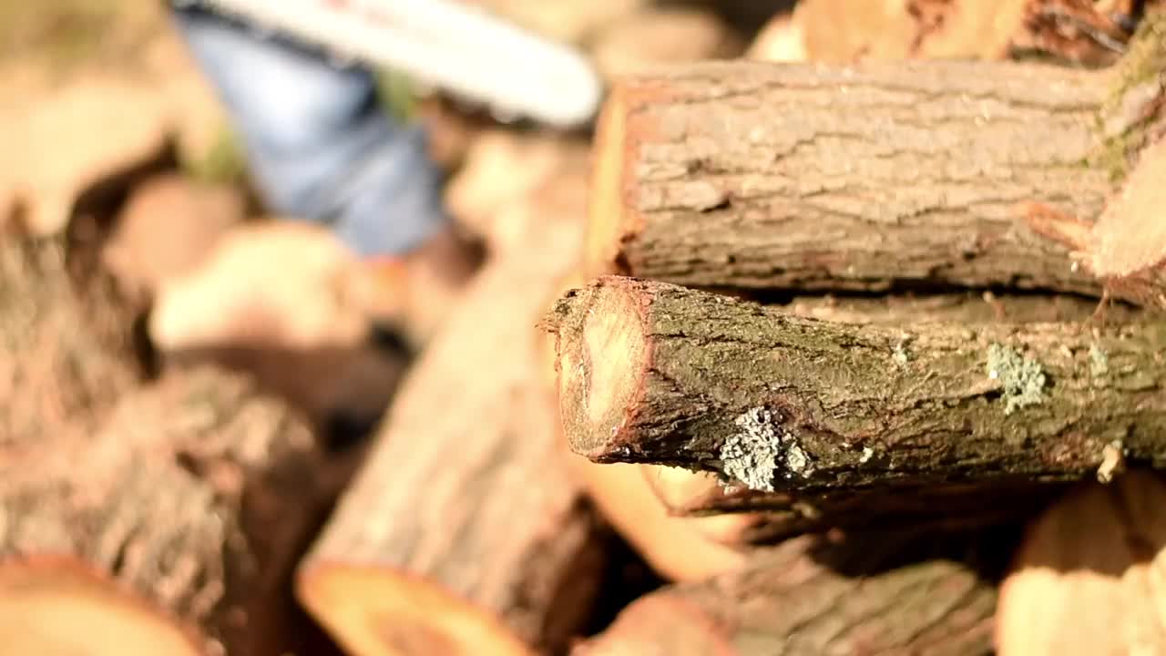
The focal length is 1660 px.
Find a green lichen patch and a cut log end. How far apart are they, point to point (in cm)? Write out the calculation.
Green lichen patch: at (761, 451), depth ≈ 96.8 cm
Cut log end: at (600, 363), depth ≈ 97.0 cm
Difference in the image plane ≈ 10.7 cm
Depth difference = 97.0 − 96.8 = 0.2 cm
Distance = √(difference in the image plane² + depth difference²) = √(10.7² + 0.2²) = 10.7 cm
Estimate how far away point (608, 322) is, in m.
0.968
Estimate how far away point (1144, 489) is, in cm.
118.1
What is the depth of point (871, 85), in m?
1.167
